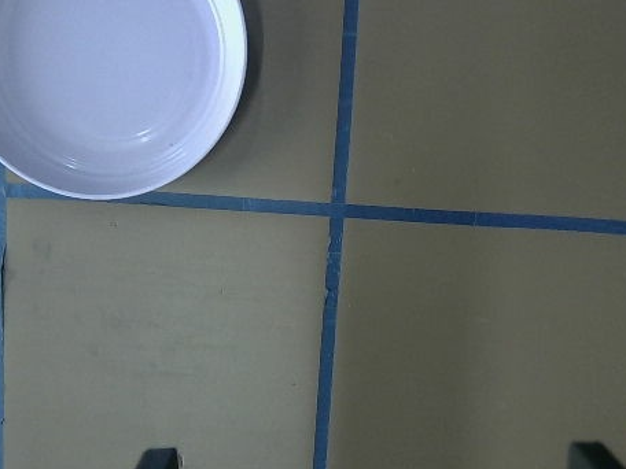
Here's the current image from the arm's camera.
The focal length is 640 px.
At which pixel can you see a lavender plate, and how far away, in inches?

(96, 45), 17.2 inches

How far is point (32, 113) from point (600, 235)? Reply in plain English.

From point (32, 113) to point (600, 235) it is 16.0 inches.

